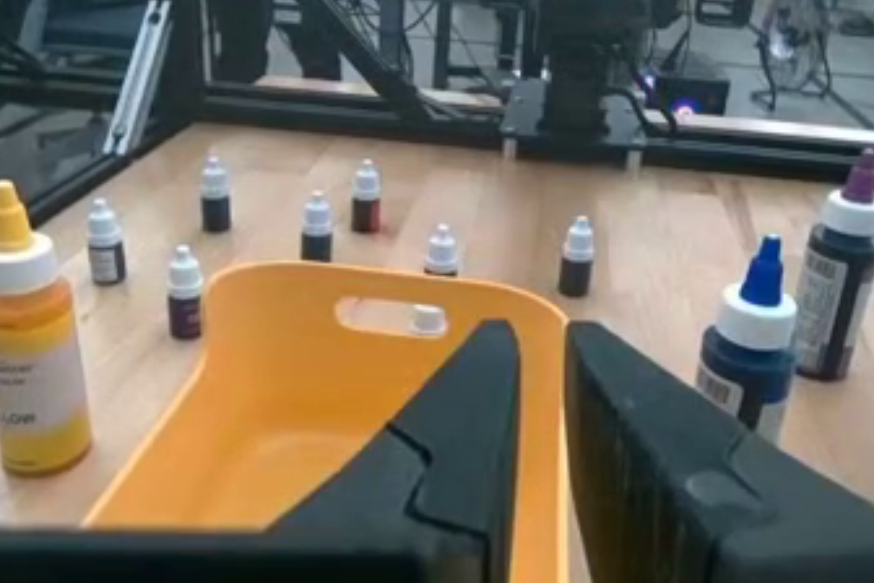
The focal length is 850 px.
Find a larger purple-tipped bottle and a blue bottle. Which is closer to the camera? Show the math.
Larger purple-tipped bottle: at (844, 245), depth ≈ 41.3 cm
Blue bottle: at (745, 365), depth ≈ 30.9 cm
Compare the depths: 30.9 < 41.3
Closer to the camera: blue bottle
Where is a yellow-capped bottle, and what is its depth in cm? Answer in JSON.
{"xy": [24, 300], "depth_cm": 31.1}
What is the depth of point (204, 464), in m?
0.323
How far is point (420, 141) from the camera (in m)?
0.769
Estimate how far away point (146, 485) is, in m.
0.276
